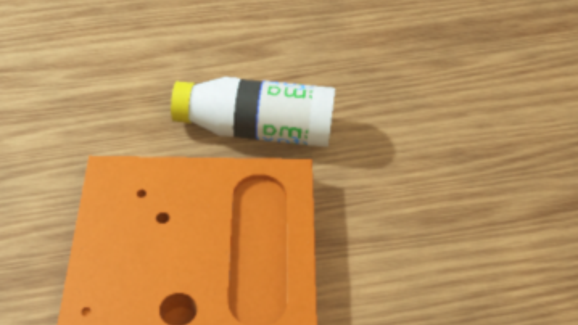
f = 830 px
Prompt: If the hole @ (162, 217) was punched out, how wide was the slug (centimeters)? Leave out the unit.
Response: 1.0

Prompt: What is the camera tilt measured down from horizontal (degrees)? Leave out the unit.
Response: 51

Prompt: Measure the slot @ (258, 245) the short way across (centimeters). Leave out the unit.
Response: 3.7

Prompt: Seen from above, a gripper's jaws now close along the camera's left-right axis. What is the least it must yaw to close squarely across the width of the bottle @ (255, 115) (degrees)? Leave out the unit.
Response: 86

